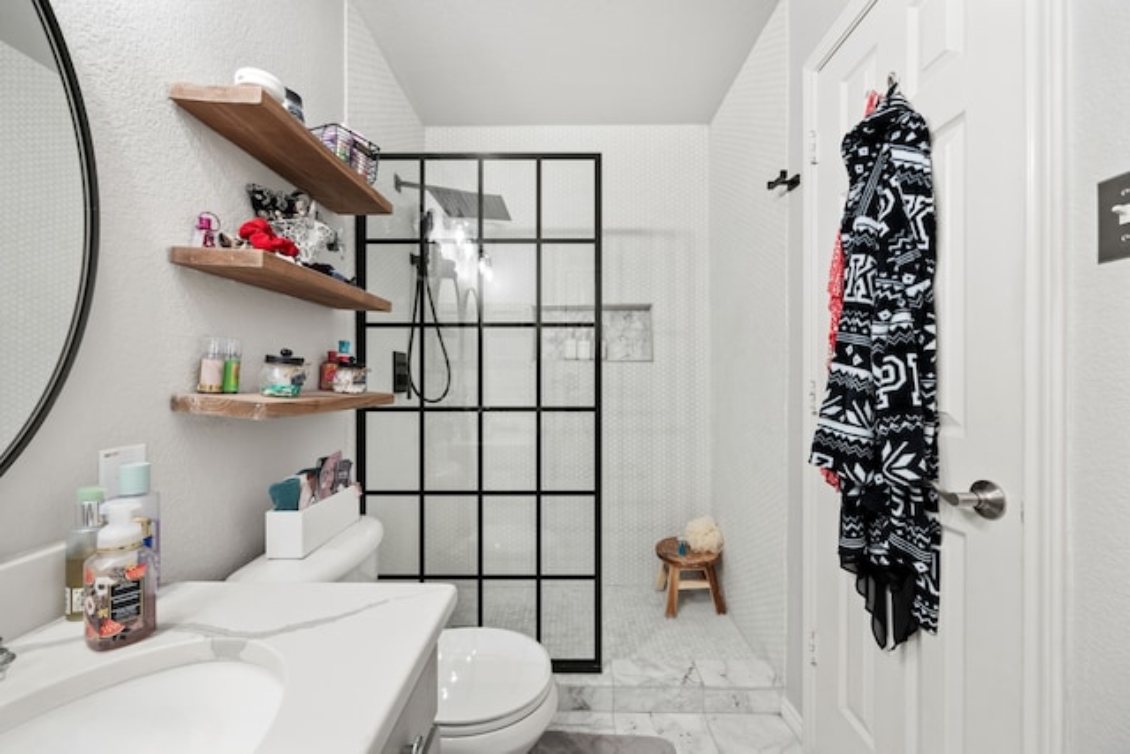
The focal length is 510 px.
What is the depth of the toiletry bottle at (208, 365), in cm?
104.5
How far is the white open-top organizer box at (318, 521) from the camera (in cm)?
114.3
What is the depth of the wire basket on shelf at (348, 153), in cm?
141.3
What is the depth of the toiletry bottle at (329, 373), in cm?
154.7
